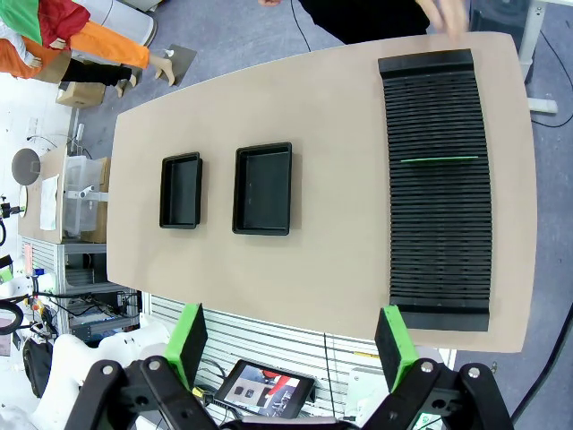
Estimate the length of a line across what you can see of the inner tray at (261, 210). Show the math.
Physical span ≈ 12.6 cm
Edge pixels: (234, 187), (290, 189)
Span in pixels = sqrt((290 - 234)^2 + (189 - 187)^2) = 56 px
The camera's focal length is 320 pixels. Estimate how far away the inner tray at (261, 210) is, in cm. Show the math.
Distance from the camera = focal length * physical span / span in pixels = 320 * 12.6 / 56 = 72.0 cm
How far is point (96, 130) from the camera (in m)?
2.715
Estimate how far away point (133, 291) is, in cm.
210.7
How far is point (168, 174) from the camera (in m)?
0.830
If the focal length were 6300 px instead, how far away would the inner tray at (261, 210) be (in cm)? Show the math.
Distance from the camera = focal length * physical span / span in pixels = 6300 * 12.6 / 56 = 1417.5 cm
